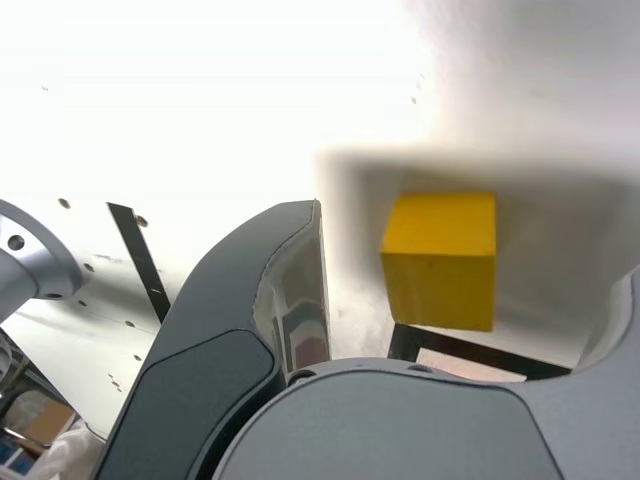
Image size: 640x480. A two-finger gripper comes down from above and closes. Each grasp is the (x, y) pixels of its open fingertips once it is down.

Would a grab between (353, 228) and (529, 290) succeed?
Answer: Yes

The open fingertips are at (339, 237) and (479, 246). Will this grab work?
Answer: No

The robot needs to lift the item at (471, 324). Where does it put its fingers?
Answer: [[374, 241], [525, 246]]

